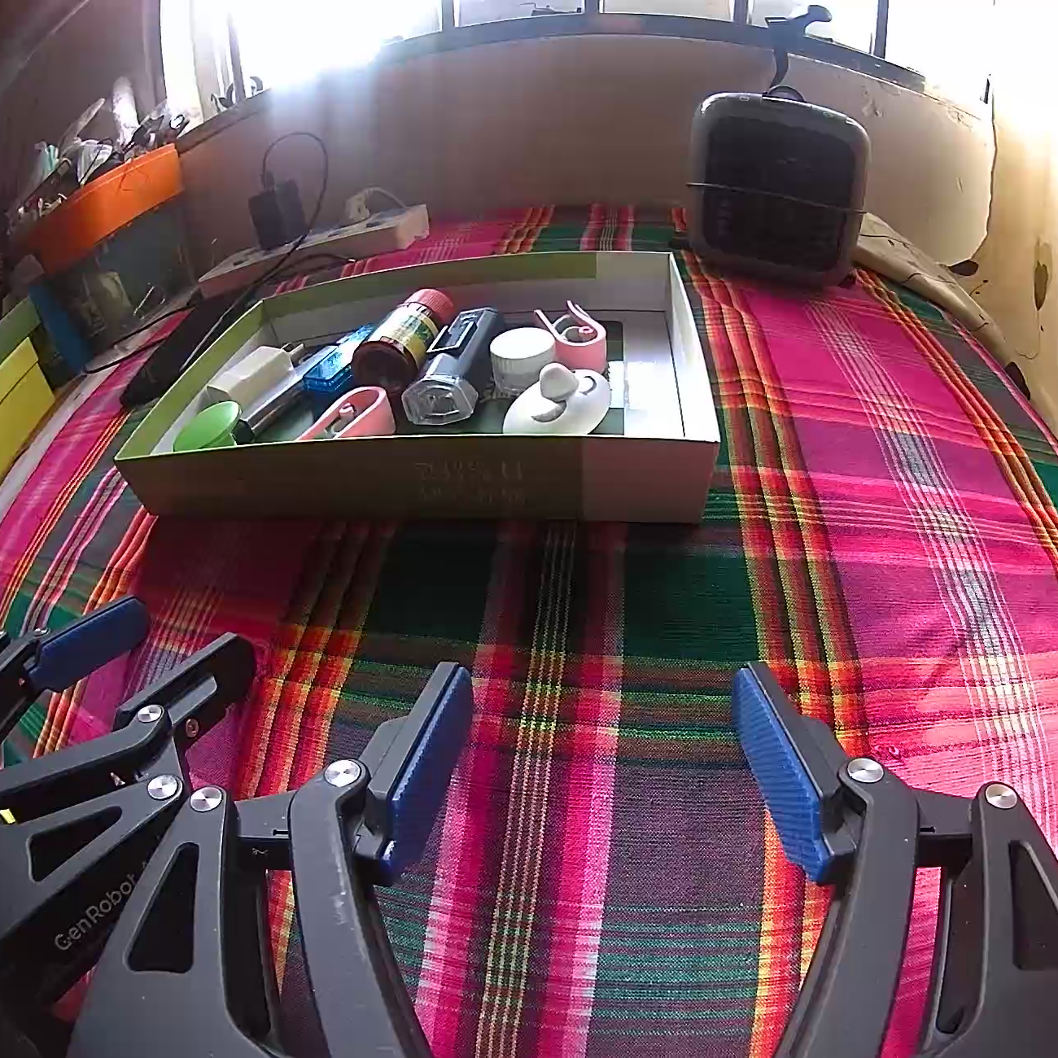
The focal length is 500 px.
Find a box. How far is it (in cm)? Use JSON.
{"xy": [649, 472], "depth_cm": 14.0}
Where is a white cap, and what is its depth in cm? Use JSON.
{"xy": [522, 351], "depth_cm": 18.7}
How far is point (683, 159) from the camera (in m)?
0.374
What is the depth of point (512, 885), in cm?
9.4
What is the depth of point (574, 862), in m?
0.098
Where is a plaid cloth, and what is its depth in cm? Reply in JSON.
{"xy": [902, 541], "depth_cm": 15.4}
